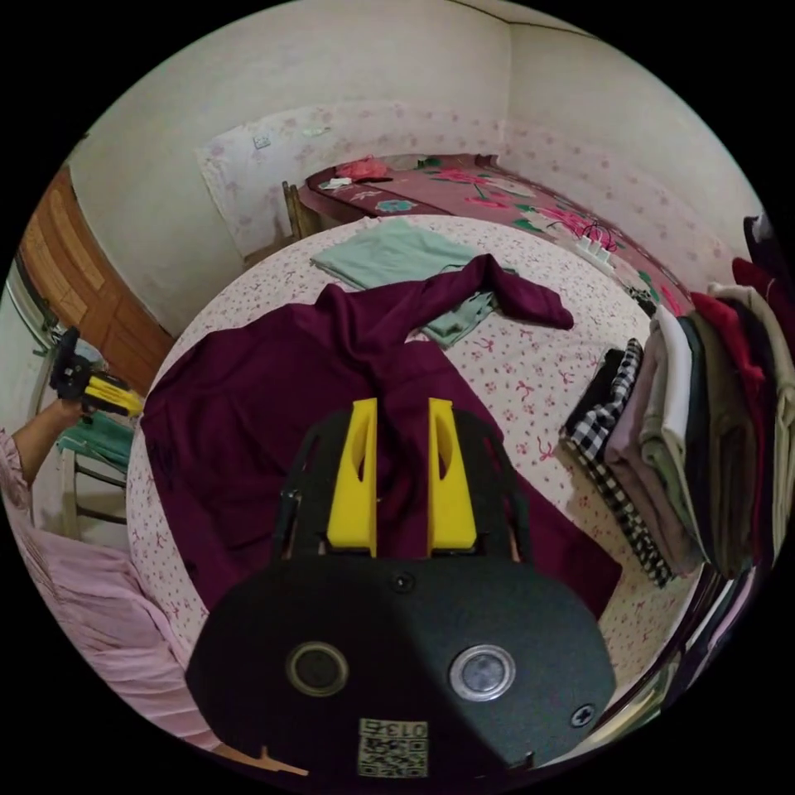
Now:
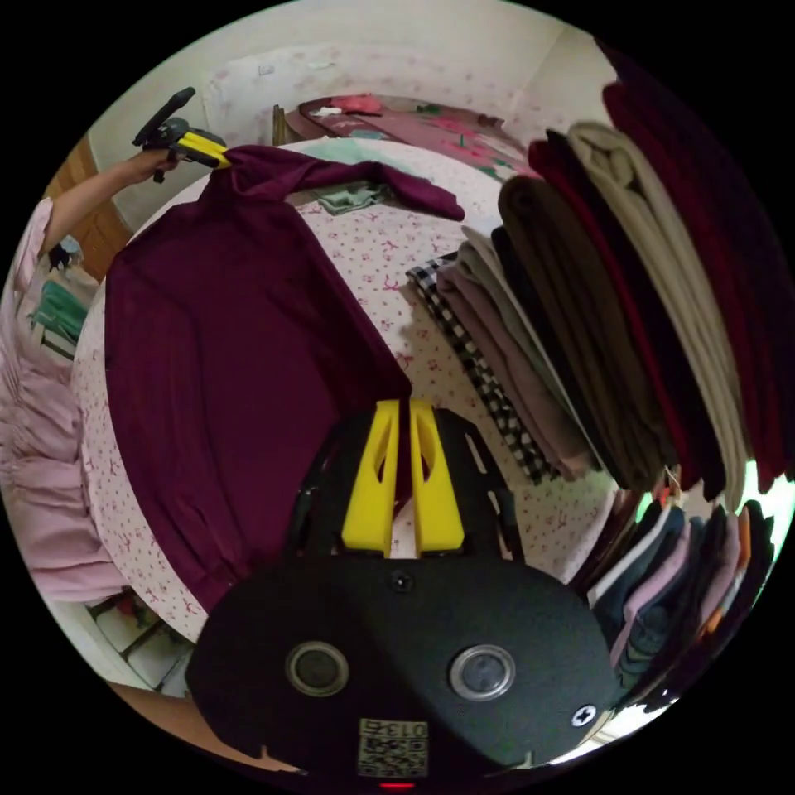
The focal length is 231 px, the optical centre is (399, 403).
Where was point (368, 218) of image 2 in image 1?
[484, 347]
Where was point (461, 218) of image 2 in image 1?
[570, 324]
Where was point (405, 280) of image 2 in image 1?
[556, 438]
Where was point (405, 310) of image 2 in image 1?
[565, 480]
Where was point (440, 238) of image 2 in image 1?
[562, 359]
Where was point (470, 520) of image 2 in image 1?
on the gripper
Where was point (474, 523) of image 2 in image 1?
on the gripper
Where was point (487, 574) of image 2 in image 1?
on the gripper
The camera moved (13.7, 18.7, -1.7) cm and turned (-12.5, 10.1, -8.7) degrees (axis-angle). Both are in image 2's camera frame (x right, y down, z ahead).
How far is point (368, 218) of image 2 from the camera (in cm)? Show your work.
Same point in image 1: (484, 347)
Lens distortion: too large to triangulate
Depth ≈ 32.4 cm
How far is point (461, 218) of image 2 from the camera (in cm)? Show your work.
Same point in image 1: (570, 324)
Lens distortion: too large to triangulate
Depth ≈ 35.6 cm
